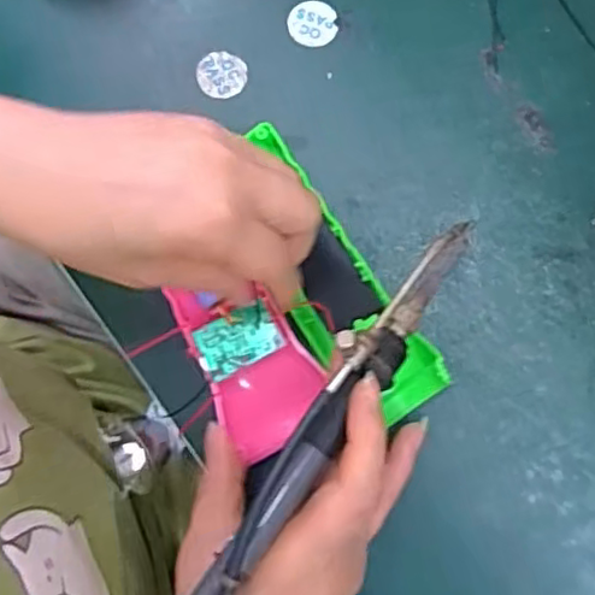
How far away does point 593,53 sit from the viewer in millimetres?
364

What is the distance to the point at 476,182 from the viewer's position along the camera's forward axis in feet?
1.204

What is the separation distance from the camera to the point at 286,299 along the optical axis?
1.016 ft

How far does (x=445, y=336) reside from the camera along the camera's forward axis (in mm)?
364

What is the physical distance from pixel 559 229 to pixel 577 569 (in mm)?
162

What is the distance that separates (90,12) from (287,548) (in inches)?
11.82

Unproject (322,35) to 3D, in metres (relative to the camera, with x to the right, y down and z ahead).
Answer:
(0.014, -0.145, 0.384)

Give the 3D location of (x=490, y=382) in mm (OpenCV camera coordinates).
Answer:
(97, 40, 358)

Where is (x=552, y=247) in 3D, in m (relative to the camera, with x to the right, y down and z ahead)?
(0.133, -0.026, 0.361)

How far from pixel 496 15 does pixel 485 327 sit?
0.173 metres

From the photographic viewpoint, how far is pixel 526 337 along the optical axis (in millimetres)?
359

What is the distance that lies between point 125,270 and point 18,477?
0.243ft

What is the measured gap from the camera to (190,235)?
256 millimetres

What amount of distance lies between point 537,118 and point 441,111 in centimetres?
5.3

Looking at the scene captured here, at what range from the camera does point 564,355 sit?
1.168 feet

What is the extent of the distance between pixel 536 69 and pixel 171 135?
21.2 cm

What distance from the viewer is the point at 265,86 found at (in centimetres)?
38.7

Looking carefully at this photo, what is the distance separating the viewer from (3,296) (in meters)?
0.478
